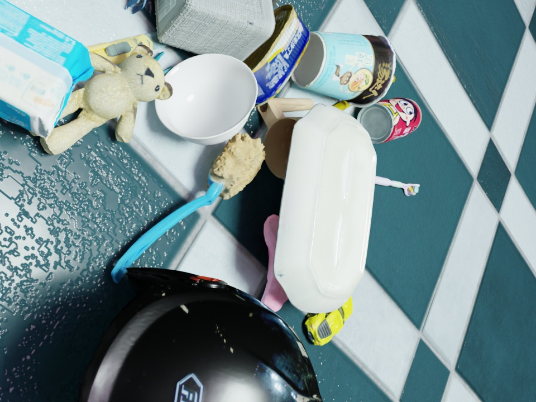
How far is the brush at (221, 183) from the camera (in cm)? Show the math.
Edges: (253, 137), (117, 282)
Physical span across the view ≈ 23.3 cm
Apparent span = √((253 − 117)² + (282 − 137)²) = 199 px
Focal length ≈ 510 px
Distance = focal length × physical span ÷ apparent span = 510 × 23.3 ÷ 199 = 59.7 cm
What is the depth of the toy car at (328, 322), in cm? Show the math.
Edges: (304, 330), (352, 311)
Physical span across the view ≈ 7.7 cm
Apparent span = √((352 − 304)² + (330 − 311)²) = 52 px
Distance = focal length × physical span ÷ apparent span = 510 × 7.7 ÷ 52 = 75.5 cm
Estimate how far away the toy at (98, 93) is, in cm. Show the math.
Edges: (147, 46), (48, 153)
Physical span across the view ≈ 15.2 cm
Apparent span = √((147 − 48)² + (153 − 46)²) = 146 px
Distance = focal length × physical span ÷ apparent span = 510 × 15.2 ÷ 146 = 53.1 cm
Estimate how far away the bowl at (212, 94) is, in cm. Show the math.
Edges: (154, 101), (255, 100)
Physical span across the view ≈ 12.0 cm
Apparent span = √((255 − 154)² + (101 − 100)²) = 101 px
Distance = focal length × physical span ÷ apparent span = 510 × 12.0 ÷ 101 = 60.6 cm
